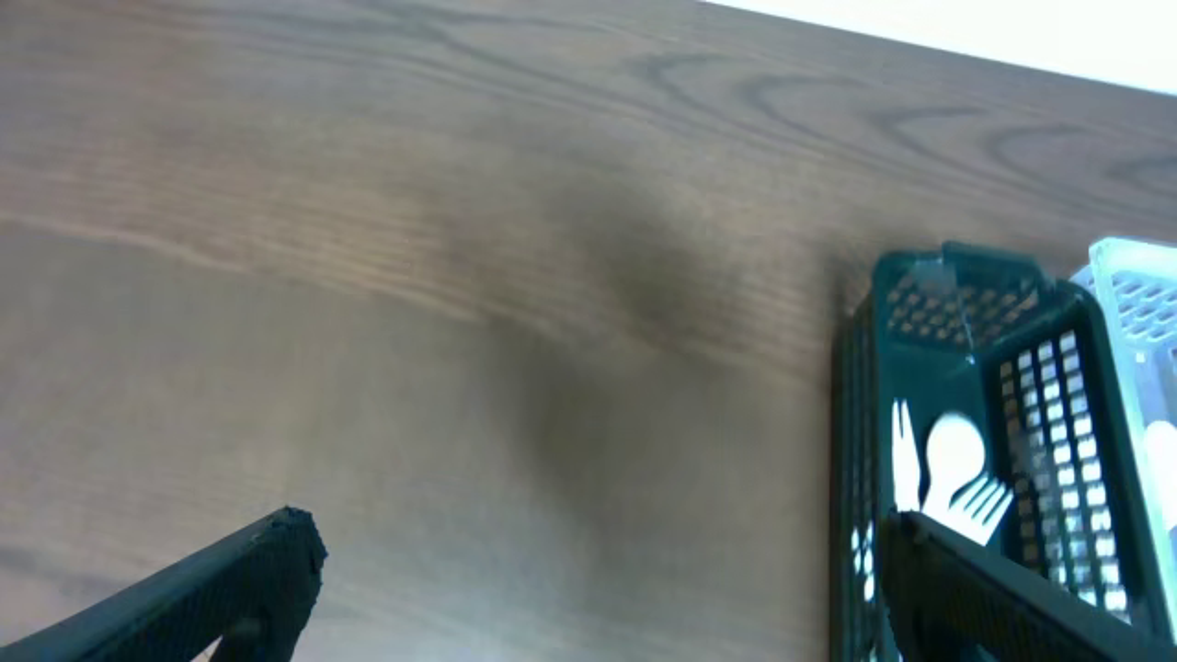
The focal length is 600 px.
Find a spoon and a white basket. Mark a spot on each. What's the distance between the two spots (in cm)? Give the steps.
Spoon: pixel (953, 440), depth ~ 37.0 cm
White basket: pixel (1130, 276), depth ~ 36.5 cm
Offset in the image plane ~ 14.8 cm
Depth offset = 37.0 - 36.5 = 0.5 cm
Distance = sqrt(offset in the image plane**2 + depth offset**2) = sqrt(14.8**2 + 0.5**2) = 14.8 cm
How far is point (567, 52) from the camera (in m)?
0.490
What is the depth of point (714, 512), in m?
0.351
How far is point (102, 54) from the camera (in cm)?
45.7
